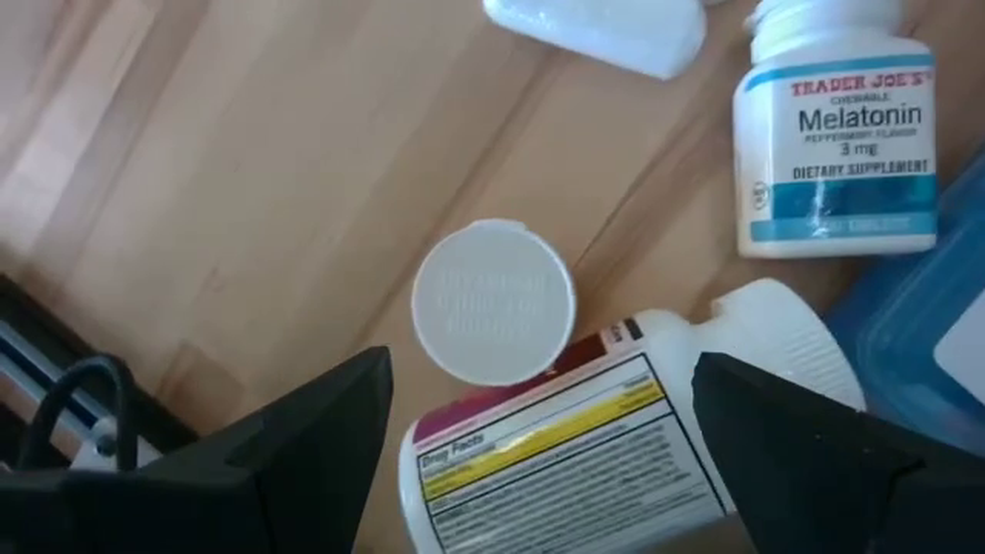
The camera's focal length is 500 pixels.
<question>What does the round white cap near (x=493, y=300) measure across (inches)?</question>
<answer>1.8</answer>
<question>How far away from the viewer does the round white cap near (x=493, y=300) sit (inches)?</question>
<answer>5.4</answer>
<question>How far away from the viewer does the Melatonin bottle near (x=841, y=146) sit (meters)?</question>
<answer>0.143</answer>
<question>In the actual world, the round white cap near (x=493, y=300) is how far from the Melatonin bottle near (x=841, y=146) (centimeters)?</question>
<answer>11.1</answer>
